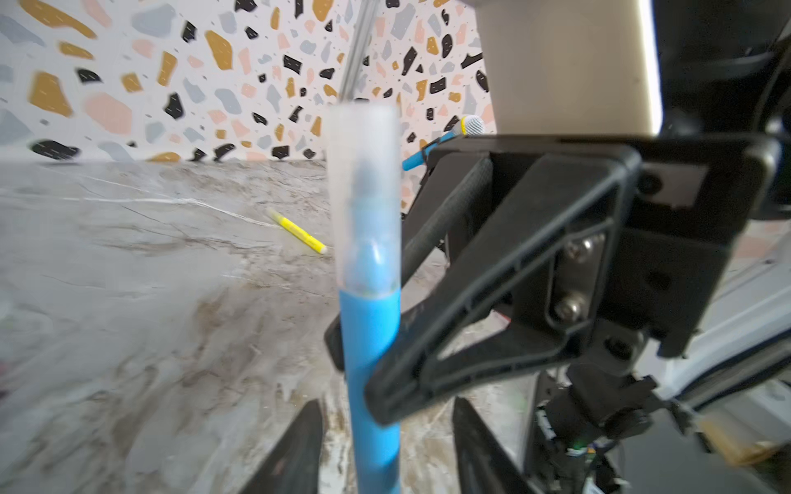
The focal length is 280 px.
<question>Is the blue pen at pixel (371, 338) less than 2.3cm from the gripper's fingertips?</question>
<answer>no</answer>
